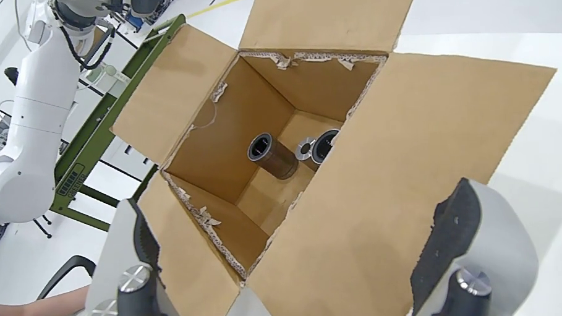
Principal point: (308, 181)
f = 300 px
> Can you work out the 3D position of the cylinder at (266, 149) relative to the camera? Please use x right, y down, z forward and give the numbers in m.
(-0.051, -0.048, 0.447)
